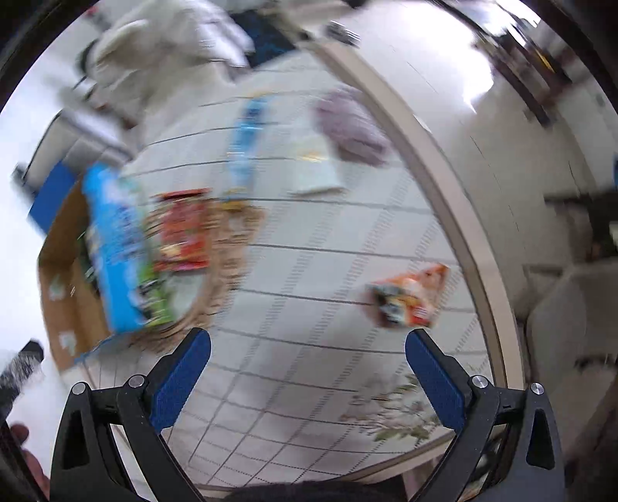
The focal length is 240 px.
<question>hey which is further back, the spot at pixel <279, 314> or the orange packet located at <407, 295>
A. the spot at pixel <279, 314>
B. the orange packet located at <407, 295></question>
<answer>A.</answer>
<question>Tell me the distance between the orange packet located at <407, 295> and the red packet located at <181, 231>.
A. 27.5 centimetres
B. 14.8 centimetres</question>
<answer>A.</answer>
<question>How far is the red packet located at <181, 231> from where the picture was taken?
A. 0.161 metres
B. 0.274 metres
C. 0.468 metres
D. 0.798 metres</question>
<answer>B.</answer>
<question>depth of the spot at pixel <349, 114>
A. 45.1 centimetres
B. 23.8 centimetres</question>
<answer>B.</answer>
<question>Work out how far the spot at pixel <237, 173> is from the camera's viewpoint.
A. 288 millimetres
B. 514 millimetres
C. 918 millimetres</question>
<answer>A.</answer>
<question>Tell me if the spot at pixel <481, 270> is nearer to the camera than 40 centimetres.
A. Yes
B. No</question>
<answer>A.</answer>
